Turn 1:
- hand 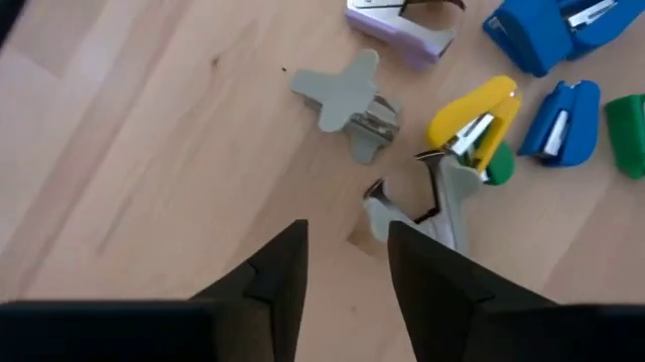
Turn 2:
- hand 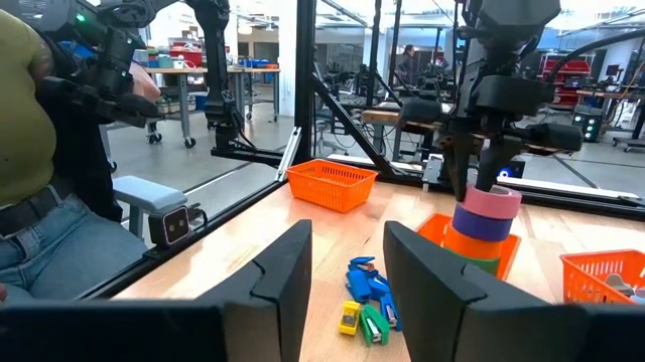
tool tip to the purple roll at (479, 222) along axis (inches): 8.2
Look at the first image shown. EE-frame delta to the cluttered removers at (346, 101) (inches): 0.0 to the left, 1.6 up, 1.5 forward
